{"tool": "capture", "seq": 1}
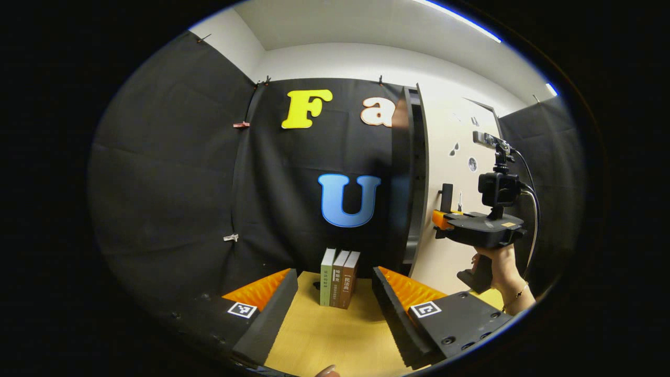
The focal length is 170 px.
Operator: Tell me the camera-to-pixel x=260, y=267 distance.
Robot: 878 mm
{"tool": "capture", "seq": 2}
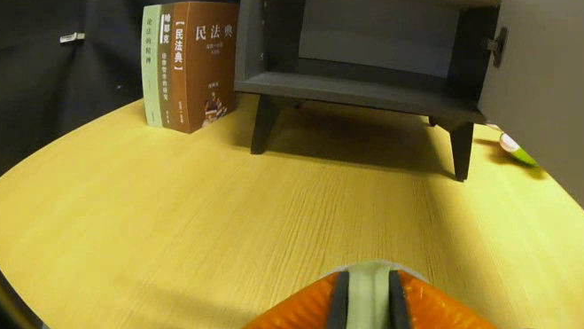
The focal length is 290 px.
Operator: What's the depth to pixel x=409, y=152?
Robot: 475 mm
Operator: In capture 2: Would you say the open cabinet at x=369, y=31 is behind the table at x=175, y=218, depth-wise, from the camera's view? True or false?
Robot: True
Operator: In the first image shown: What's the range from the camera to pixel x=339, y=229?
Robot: 891 mm
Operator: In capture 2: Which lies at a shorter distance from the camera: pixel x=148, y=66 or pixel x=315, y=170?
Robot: Pixel x=315, y=170
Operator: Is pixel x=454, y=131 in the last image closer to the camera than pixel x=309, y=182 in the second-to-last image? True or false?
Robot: True
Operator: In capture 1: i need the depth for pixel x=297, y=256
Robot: 897 mm
